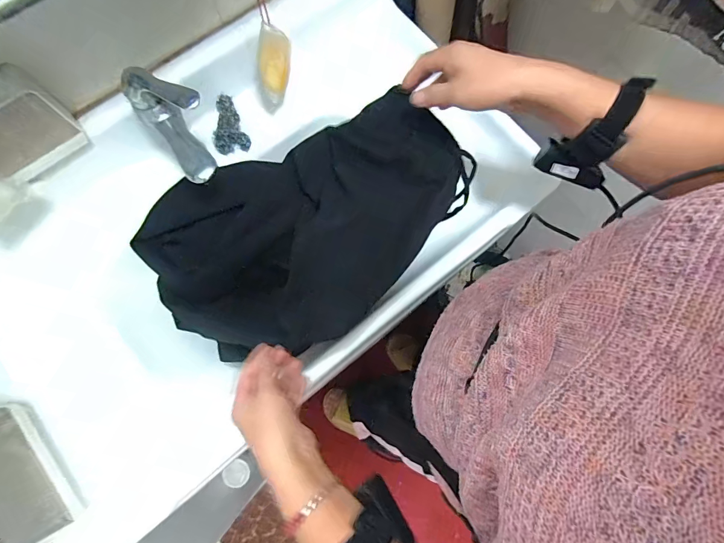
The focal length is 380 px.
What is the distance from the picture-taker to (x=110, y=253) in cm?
56.5

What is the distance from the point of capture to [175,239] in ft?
1.768

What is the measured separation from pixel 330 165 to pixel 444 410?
36.3 cm

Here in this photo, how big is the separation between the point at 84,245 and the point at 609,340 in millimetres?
638

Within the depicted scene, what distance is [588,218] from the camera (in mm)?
539

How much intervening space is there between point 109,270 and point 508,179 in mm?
610

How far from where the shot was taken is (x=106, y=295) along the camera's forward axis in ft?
1.804

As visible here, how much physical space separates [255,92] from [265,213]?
19.9 cm

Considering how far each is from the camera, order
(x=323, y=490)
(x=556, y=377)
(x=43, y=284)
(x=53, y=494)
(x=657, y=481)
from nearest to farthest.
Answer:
(x=657, y=481), (x=556, y=377), (x=323, y=490), (x=53, y=494), (x=43, y=284)

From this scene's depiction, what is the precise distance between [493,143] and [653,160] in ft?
0.837

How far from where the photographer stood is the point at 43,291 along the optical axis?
0.508m

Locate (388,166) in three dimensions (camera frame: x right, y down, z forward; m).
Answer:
(0.036, -0.140, 0.503)

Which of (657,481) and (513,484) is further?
(513,484)

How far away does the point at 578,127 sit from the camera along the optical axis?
35.7 centimetres

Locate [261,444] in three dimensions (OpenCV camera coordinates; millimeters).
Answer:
(-91, 156, 343)

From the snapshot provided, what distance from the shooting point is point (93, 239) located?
555mm

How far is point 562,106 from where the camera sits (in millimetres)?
351

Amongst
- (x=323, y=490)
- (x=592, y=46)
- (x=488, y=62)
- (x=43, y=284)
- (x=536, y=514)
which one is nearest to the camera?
(x=536, y=514)

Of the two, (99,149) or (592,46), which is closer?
(99,149)

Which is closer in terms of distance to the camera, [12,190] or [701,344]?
[701,344]

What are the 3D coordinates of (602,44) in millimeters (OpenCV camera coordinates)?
(381, -360, 601)

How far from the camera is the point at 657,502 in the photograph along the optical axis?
0.148 metres

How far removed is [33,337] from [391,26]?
0.681m
